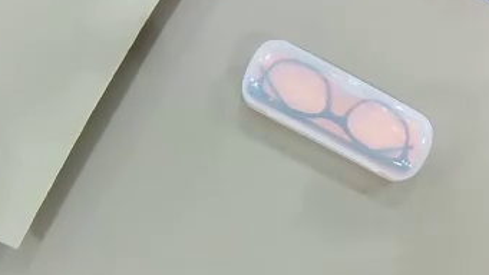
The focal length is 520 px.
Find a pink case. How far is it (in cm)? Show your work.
Pixel: (339, 109)
Edges: (248, 64), (424, 157)
Size in the image = sqrt((424 - 248)**2 + (157 - 64)**2) = 199 px
True size ~ 16.7 cm
Depth = focal length * true size / size in the image = 520 * 16.7 / 199 = 43.6 cm
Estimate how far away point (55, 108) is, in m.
0.37
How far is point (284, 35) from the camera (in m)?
0.43
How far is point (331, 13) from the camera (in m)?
0.43
